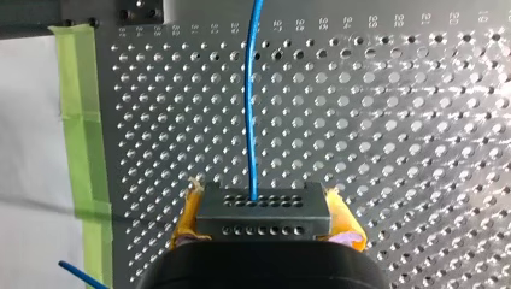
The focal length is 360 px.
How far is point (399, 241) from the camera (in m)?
0.327
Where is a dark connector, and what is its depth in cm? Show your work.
Position in the image: (262, 219)
Edges: (198, 211), (328, 211)
Span in pixels = 328 − 198 = 130 px
Actual span ≈ 4.3 cm
Distance = focal length × actual span ÷ span in pixels = 360 × 4.3 ÷ 130 = 11.9 cm
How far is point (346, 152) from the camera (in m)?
0.324
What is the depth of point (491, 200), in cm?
29.8
